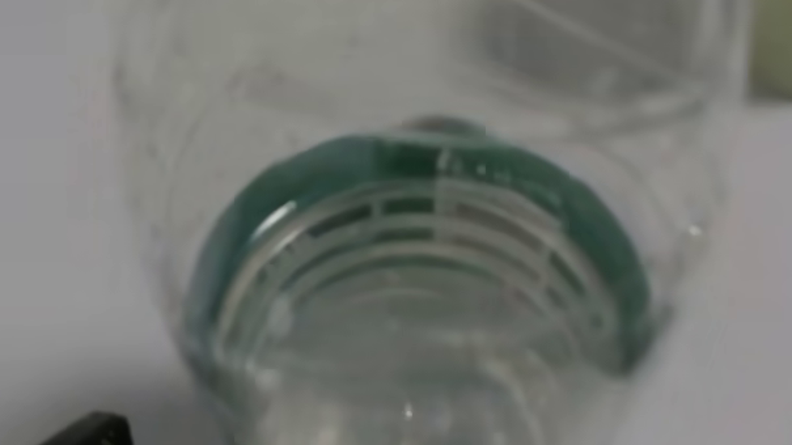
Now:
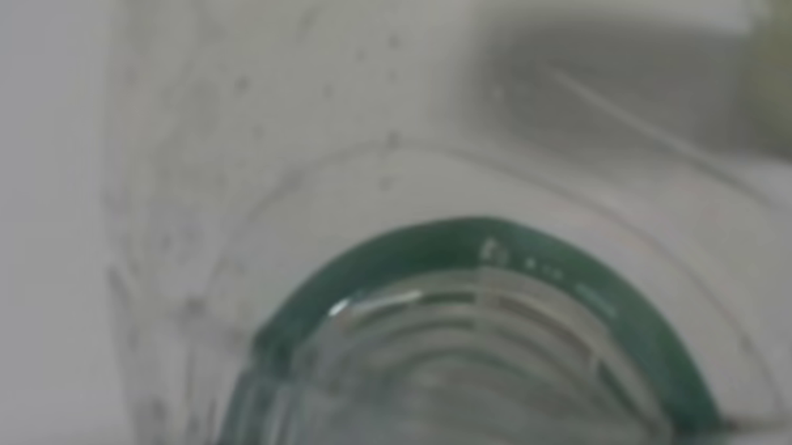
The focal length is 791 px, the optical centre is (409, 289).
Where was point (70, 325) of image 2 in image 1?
[108, 258]
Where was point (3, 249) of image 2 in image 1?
[46, 192]
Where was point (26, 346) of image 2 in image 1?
[71, 274]
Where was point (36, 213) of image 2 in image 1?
[74, 162]
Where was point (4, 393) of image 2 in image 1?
[53, 313]
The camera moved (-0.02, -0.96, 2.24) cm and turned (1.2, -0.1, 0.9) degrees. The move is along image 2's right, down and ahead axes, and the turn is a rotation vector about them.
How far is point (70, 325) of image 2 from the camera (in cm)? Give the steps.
Match in image 1: (108, 258)
Lens distortion: small
With the camera's turn undone = (108, 258) rotated by (-1.2, 0.1, -0.9) degrees = (109, 279)
Shift in y = 279 - 325 = -46 px
Pixels from centre = 279 - 289 = -10 px
Depth = (focal length · move down - pixels from centre · move ahead) / shift = (791 · (-0.96) - (-10) · 2.24) / (-46) = (-759.36 - (-22.4)) / (-46) = -736.96 / (-46) = 16.0 cm
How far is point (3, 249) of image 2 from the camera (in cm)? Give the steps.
Match in image 1: (46, 192)
Lens distortion: small
With the camera's turn undone = (46, 192) rotated by (-1.2, 0.1, -0.9) degrees = (47, 215)
Shift in x = 47 - 3 = 44 px
Pixels from centre = 47 - 409 = -362 px
Depth = (focal length · move right - pixels from centre · move ahead) / shift = (791 · (-0.02) - (-362) · 2.24) / 44 = (-15.82 - (-810.88)) / 44 = 795.06 / 44 = 18.1 cm
